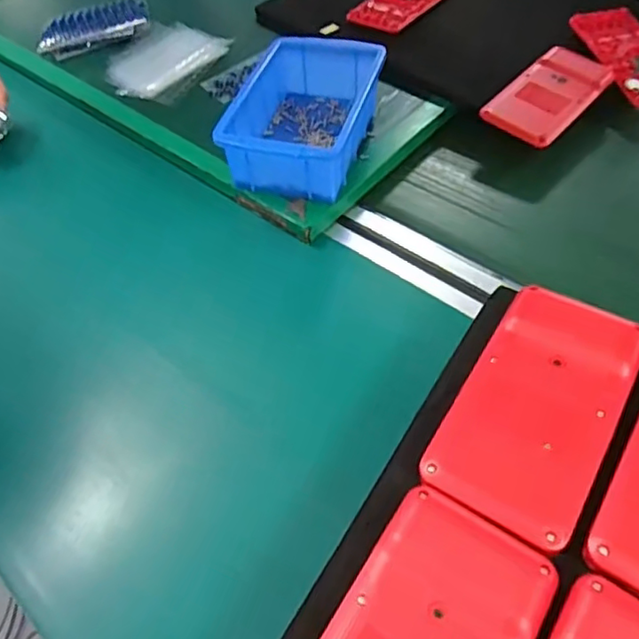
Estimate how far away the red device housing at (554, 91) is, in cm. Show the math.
Opposite edges: (508, 133), (585, 56)
Physical size ≈ 9.0 cm
Apparent size = √((585 - 508)² + (133 - 56)²) = 109 px
Focal length ≈ 590 px
Depth = focal length × physical size / apparent size = 590 × 9.0 / 109 = 48.7 cm
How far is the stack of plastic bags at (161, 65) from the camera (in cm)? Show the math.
Opposite edges: (117, 93), (208, 33)
Physical size ≈ 11.0 cm
Apparent size = √((208 - 117)² + (93 - 33)²) = 109 px
Depth = focal length × physical size / apparent size = 590 × 11.0 / 109 = 59.5 cm
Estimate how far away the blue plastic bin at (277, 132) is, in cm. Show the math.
Opposite edges: (213, 128), (370, 128)
Physical size ≈ 12.5 cm
Apparent size = 370 - 213 = 157 px
Depth = focal length × physical size / apparent size = 590 × 12.5 / 157 = 47.0 cm
